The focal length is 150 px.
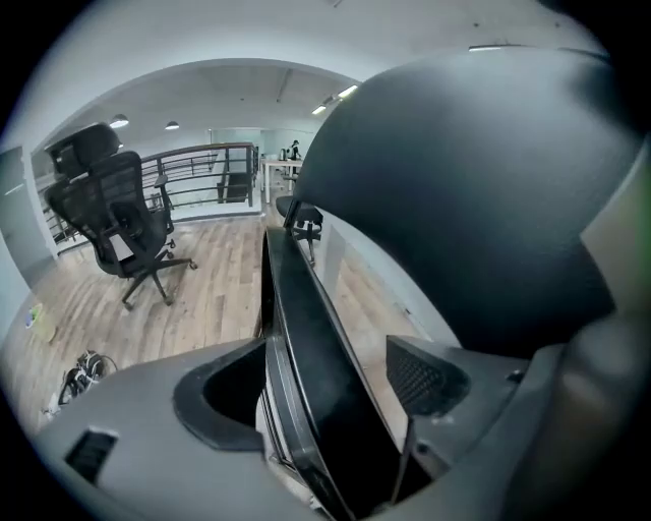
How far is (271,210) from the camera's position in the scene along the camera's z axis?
2401 mm

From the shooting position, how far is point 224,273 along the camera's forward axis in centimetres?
111.6

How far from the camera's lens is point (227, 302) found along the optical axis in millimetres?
908

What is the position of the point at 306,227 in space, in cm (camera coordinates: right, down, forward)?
(-24.7, -38.5, 162.6)

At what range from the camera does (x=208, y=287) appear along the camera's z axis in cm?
96.6

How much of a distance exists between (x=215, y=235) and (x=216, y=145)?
125.9 centimetres

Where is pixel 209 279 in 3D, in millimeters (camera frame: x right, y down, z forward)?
(-949, 128, 1029)

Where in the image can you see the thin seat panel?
(306,347)

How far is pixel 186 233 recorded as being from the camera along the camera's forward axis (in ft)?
4.900

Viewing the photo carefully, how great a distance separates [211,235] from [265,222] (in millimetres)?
732

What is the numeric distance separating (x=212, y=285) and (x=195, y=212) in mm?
1751

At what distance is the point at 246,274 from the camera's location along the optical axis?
1.156 metres

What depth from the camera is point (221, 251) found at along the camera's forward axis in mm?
1328

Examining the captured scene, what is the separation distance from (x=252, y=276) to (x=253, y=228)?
91.0 cm

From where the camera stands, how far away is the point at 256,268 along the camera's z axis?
4.050ft
